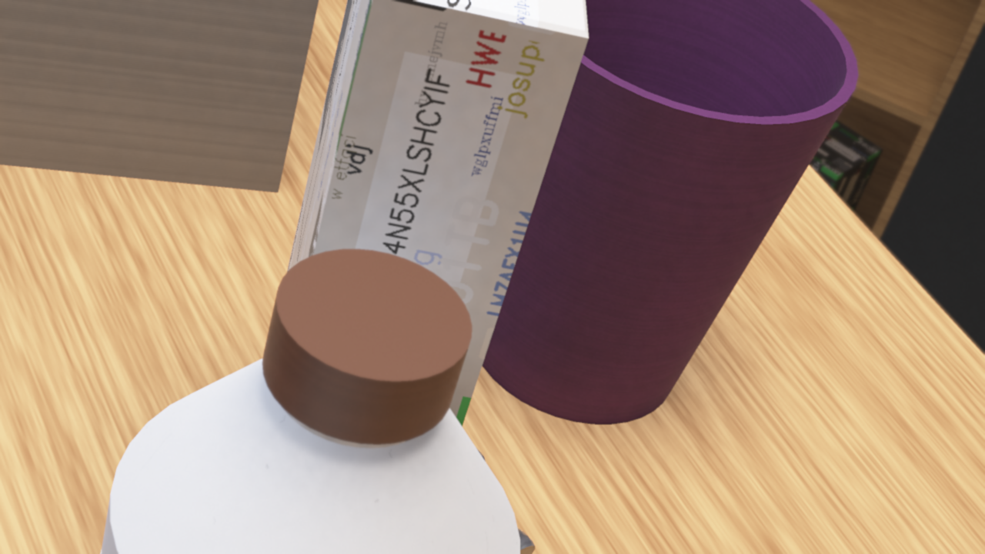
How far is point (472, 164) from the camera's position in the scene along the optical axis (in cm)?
29.9

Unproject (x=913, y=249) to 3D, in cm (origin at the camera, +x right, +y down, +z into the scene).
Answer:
(46.1, -3.0, 191.6)

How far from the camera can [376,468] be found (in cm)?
26.4

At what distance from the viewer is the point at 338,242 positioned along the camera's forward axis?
31.0 centimetres

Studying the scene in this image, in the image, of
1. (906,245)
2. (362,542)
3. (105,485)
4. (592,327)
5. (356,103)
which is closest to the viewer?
(362,542)

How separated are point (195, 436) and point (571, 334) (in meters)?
0.197

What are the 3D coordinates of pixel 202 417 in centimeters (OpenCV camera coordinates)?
(-4.6, 2.2, 27.7)

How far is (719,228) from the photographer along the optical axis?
43.3 centimetres

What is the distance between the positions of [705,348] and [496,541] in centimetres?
24.6

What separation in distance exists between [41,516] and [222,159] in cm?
14.4

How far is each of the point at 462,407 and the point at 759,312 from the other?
0.227 metres

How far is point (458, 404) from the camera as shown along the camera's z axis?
0.334 metres

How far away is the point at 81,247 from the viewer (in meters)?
0.488

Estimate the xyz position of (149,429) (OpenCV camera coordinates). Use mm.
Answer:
(-57, 25, 291)

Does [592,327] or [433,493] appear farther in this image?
[592,327]

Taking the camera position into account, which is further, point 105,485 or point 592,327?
point 592,327

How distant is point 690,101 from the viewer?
0.491 m

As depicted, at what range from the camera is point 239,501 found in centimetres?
26.5

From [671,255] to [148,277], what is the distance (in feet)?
0.487

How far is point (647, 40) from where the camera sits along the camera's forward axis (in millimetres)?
485

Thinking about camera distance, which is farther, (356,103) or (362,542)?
(356,103)

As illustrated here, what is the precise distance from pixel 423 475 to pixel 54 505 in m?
0.174

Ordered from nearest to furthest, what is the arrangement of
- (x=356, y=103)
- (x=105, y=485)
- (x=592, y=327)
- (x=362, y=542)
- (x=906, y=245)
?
(x=362, y=542), (x=356, y=103), (x=105, y=485), (x=592, y=327), (x=906, y=245)
